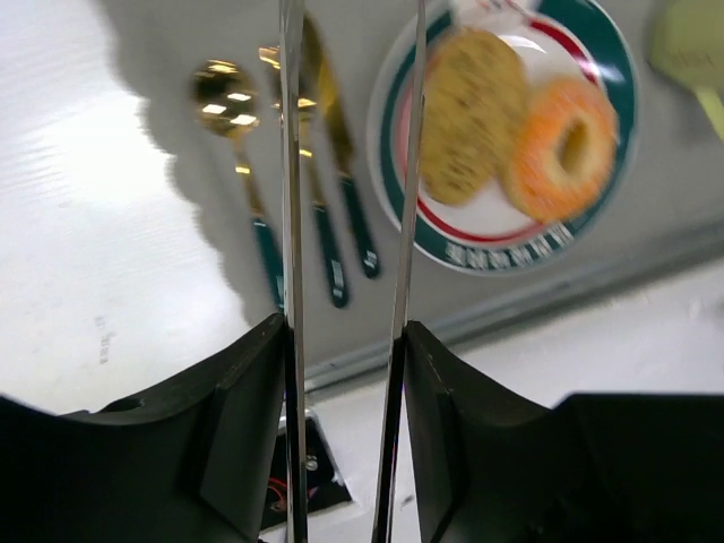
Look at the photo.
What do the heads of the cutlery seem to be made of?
Shiny gold-coloured metal
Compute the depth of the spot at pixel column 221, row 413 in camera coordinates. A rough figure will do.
Close to 8 centimeters.
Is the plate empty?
No, there is food on the plate.
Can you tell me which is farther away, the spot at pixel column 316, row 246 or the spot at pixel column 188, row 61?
It's the spot at pixel column 316, row 246.
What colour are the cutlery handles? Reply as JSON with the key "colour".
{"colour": "dark green"}
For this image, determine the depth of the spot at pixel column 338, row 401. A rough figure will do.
Looks like 39 centimeters.
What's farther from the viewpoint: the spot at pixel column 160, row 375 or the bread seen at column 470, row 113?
Farther: the spot at pixel column 160, row 375
